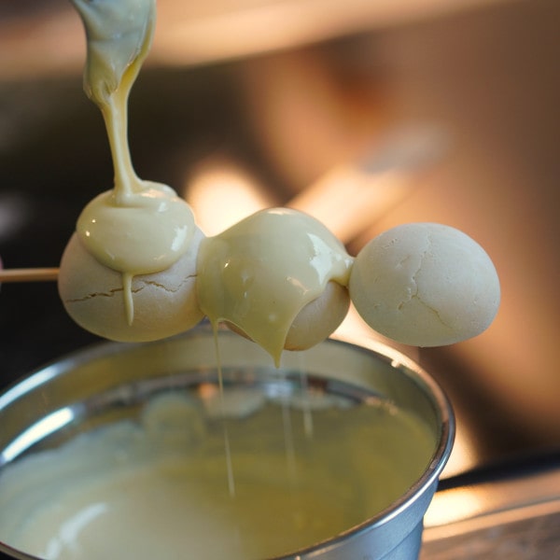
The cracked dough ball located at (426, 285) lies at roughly 32 centimetres from the camera.
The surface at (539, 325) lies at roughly 48 centimetres from the camera.
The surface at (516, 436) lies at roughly 43 centimetres from the camera.
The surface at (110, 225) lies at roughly 34 centimetres from the camera.
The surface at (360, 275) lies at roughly 34 centimetres from the camera.
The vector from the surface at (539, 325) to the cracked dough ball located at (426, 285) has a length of 17 centimetres.
